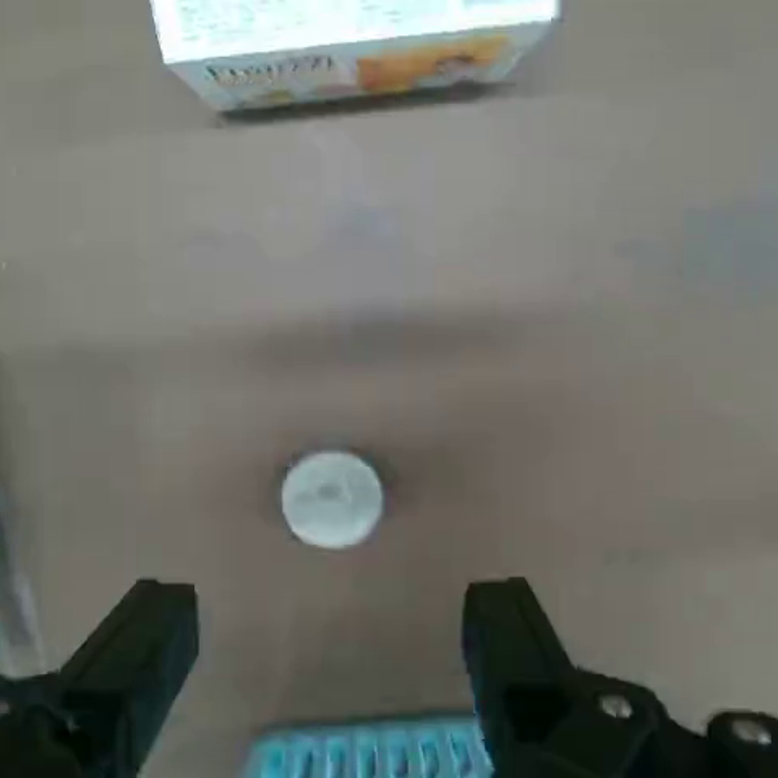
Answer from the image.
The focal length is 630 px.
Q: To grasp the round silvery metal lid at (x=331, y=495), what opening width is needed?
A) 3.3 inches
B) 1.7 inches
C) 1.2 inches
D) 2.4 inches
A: D)
